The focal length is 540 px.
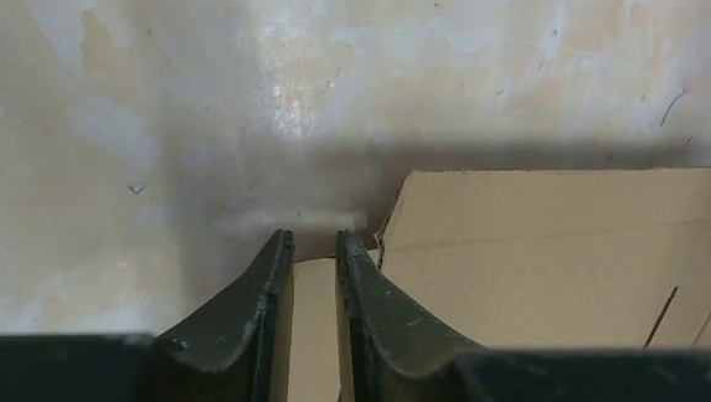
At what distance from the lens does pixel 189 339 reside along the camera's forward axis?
7.6 cm

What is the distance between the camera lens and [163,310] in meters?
0.158

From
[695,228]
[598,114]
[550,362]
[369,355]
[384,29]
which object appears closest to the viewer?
[550,362]

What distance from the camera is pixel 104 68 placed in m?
0.125

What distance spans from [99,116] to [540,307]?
19.4cm

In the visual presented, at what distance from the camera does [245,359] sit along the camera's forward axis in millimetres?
65

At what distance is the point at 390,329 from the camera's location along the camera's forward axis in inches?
3.26

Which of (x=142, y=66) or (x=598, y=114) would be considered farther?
(x=598, y=114)

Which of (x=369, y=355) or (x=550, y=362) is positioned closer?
(x=550, y=362)

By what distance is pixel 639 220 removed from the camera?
24.7 cm

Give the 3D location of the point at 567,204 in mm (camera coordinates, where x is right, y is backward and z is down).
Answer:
(82, -215, 1)

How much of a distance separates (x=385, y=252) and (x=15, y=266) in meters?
0.110

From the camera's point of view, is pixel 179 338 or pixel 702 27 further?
pixel 702 27

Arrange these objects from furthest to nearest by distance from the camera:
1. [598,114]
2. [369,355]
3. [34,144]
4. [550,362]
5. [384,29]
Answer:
[598,114], [384,29], [34,144], [369,355], [550,362]

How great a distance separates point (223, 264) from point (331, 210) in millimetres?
38

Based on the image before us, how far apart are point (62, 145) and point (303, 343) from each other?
9.8cm

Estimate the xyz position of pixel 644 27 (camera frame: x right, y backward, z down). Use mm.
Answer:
(114, -217, -69)

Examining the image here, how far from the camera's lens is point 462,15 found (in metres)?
0.172

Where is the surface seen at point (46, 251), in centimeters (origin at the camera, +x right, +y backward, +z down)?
(-8.1, -13.5, 1.3)

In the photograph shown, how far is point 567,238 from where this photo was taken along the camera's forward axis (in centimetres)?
22.7

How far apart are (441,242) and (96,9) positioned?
13.0cm

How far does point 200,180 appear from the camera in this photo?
14.9cm
